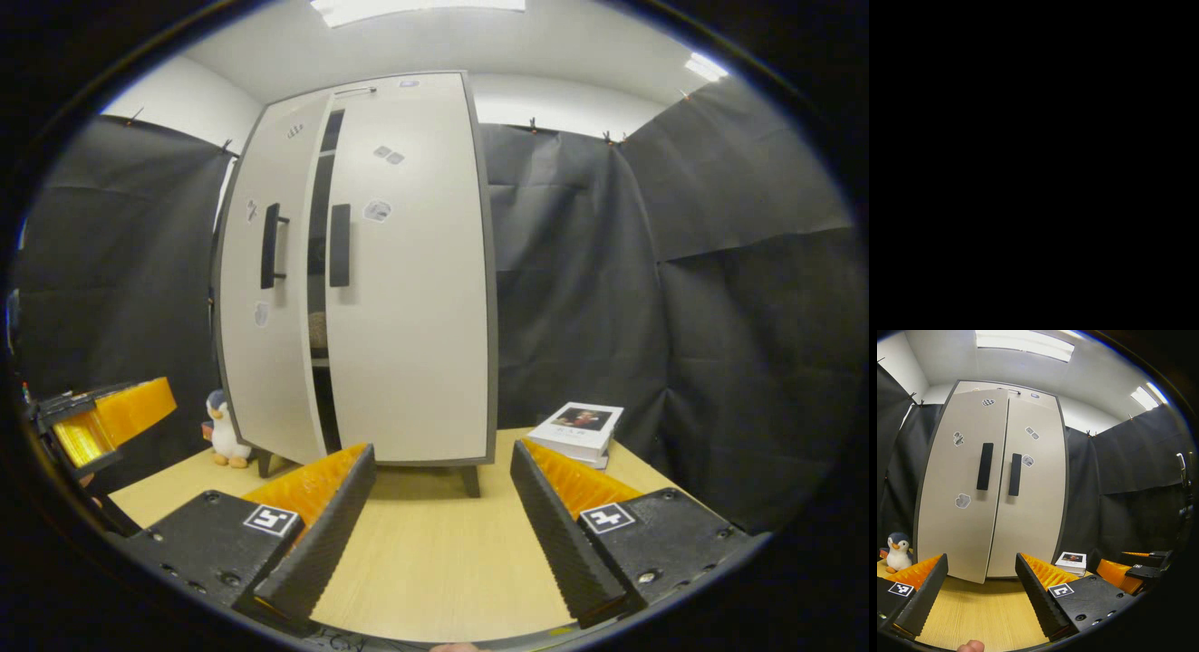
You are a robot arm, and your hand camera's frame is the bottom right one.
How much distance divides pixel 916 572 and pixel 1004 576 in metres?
0.443

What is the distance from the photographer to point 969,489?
35.1 cm

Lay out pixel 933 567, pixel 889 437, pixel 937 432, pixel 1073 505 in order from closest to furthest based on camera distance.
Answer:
pixel 933 567 < pixel 937 432 < pixel 889 437 < pixel 1073 505

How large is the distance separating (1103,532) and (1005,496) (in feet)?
4.015

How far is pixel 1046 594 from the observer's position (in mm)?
73

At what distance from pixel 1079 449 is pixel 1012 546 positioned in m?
1.172

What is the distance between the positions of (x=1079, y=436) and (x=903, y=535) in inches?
61.44

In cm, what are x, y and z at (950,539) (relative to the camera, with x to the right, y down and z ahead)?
(-23.8, 16.5, 33.2)

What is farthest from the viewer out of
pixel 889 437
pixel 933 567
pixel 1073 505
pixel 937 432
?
pixel 1073 505

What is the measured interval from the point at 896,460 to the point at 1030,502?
101.3 centimetres

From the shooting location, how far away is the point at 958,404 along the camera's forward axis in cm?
37.0

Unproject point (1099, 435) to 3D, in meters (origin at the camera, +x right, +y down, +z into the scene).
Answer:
(0.667, -0.601, 1.263)

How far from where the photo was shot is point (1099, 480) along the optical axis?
1.303m

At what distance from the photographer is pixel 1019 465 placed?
414mm

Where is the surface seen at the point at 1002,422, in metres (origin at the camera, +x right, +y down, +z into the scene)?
(-0.092, -0.238, 0.384)

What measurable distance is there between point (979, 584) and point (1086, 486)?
45.65 inches

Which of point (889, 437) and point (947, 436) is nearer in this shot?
point (947, 436)

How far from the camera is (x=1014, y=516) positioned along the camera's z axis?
16.50 inches

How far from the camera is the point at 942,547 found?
0.324m

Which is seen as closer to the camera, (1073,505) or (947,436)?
(947,436)

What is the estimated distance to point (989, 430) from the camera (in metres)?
0.373

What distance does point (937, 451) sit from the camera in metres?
0.338

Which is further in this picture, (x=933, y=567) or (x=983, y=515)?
(x=983, y=515)
